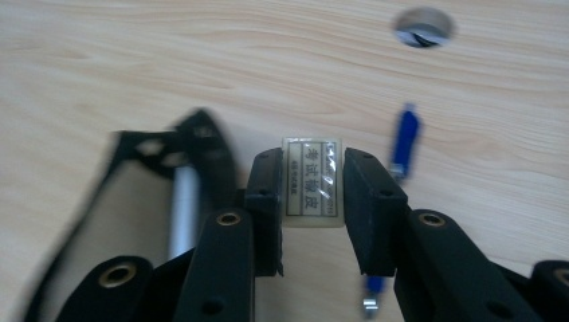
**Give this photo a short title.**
Gripper holding an eraser

**what depth is the point near (405, 141) at
I need it in centimeters.**
19.8

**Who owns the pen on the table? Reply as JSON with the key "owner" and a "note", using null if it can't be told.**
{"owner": null, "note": "The photo doesn't show who owns the pen."}

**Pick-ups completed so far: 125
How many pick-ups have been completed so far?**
125 pick-ups

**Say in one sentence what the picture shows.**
A black gripper holds a small white eraser with Chinese writing over a light wood-grain table, with a blue pen lying on it and a blurry dark-edged object to the left.

